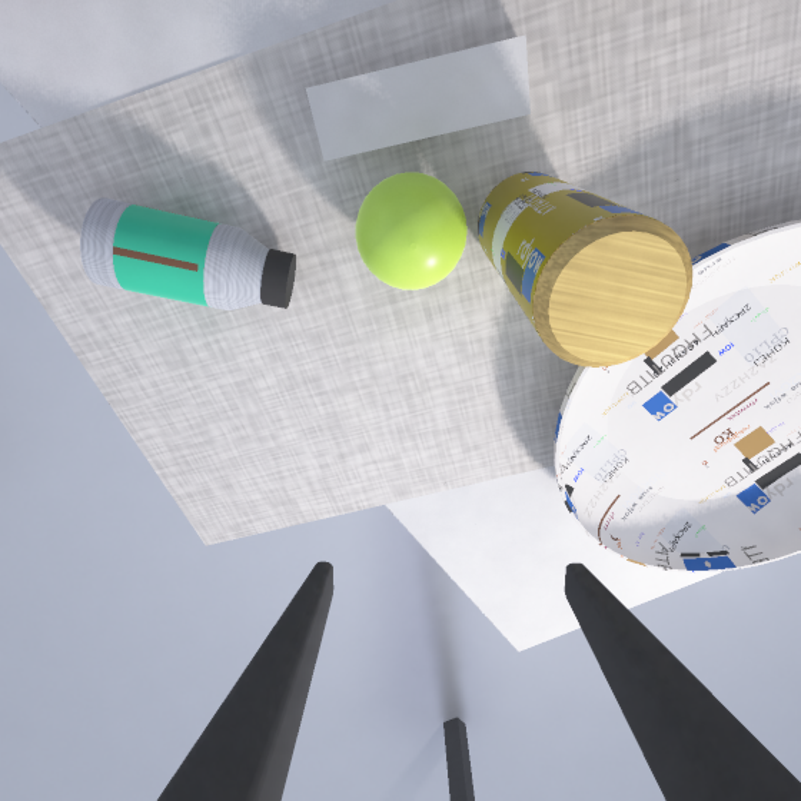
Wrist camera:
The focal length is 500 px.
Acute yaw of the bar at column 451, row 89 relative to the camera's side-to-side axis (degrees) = 11
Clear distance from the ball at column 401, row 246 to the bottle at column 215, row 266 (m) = 0.035
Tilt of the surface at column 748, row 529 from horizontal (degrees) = 31
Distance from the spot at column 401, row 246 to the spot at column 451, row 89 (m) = 0.079
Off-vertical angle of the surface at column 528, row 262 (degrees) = 0
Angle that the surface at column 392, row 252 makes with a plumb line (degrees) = 68
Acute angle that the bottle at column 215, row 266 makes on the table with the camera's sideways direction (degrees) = 13
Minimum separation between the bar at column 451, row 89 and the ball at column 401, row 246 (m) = 0.014
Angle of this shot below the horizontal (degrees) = 60
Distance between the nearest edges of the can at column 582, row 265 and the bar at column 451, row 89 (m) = 0.027
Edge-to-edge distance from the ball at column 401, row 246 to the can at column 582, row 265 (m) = 0.010
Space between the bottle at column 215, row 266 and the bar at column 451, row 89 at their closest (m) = 0.049
